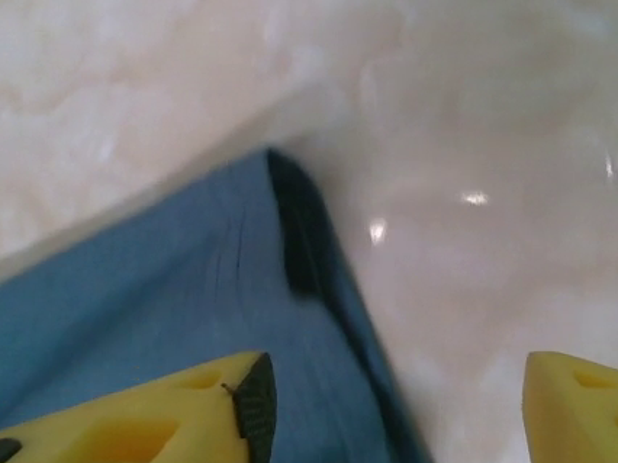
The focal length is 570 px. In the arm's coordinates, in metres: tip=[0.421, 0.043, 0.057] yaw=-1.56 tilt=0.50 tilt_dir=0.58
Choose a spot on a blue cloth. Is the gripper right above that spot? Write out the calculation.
Blue cloth: at (231, 267)
Where the gripper would land: (450, 306)
Error right in the picture ≈ -0.057 m
Error up in the picture ≈ 0.008 m
Picture right, in the arm's axes = (cos(yaw), sin(yaw)) = (cos(-1.56), sin(-1.56)) = (0.011, -1.000)
Picture up, in the arm's axes = (-sin(yaw), cos(yaw)) = (1.000, 0.011)
Move = error right × picture right + error up × picture up = -0.057 × (0.011, -1.000) + 0.008 × (1.000, 0.011) = (0.007, 0.057) m
Goal = tip + move = (0.421, 0.043) + (0.007, 0.057) = (0.428, 0.100) m
Distance to move = √(0.007² + 0.057²) = 0.057 m
Lined up (within 0.02 m)? 0.057 ≥ 0.02, so no
